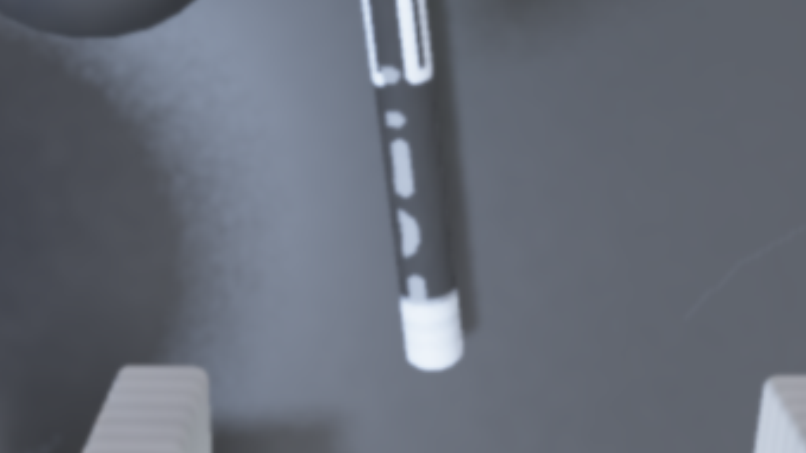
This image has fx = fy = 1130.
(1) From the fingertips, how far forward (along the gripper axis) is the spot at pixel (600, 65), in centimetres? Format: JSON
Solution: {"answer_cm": 7.5}
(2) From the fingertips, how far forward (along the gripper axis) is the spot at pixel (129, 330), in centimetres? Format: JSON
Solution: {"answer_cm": 7.6}
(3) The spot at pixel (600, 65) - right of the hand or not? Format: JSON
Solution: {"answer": true}
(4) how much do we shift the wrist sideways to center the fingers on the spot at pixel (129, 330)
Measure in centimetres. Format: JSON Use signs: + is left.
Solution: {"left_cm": 5.6}
